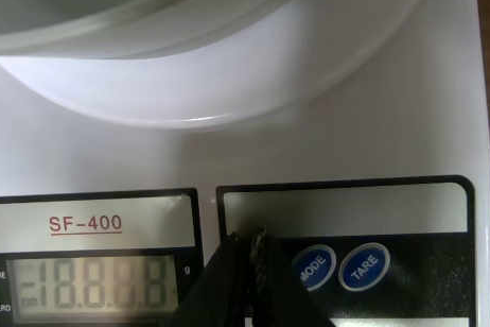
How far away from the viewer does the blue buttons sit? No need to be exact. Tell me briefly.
The depth is 9 centimetres.
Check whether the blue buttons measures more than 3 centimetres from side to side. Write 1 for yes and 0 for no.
0
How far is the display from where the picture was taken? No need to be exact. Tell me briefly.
About 10 centimetres.
